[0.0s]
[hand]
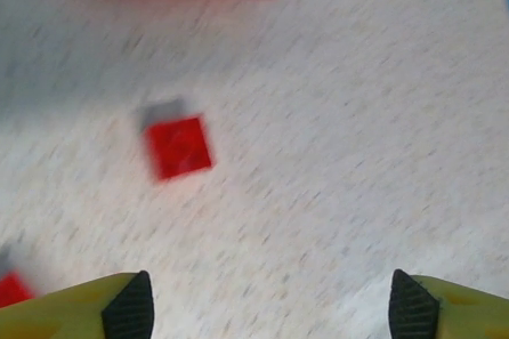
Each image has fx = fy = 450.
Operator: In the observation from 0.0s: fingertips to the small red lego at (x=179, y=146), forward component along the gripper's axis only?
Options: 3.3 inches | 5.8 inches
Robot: 5.8 inches
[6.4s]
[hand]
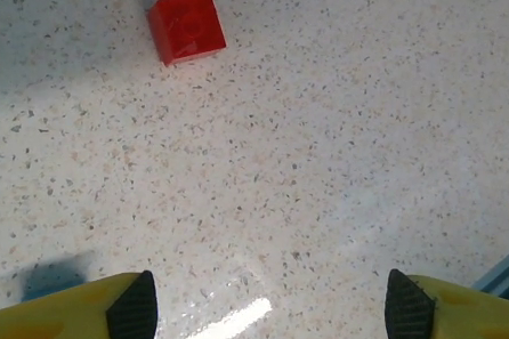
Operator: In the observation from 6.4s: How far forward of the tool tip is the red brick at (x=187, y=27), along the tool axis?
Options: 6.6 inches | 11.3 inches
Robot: 6.6 inches
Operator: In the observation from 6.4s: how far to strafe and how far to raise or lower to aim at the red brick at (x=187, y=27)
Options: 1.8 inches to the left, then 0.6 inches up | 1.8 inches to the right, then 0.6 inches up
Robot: 1.8 inches to the left, then 0.6 inches up
